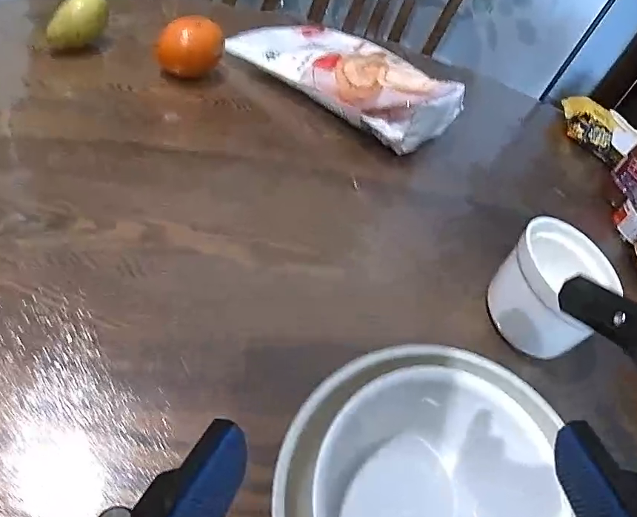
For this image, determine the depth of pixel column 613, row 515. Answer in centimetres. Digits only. 6.5
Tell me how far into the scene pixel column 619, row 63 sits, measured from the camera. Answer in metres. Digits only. 2.718
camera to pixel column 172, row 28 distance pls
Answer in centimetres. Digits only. 34.8
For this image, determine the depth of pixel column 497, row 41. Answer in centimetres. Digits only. 135.1
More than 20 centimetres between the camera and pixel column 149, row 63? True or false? true
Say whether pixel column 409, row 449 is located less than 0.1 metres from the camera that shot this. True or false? false
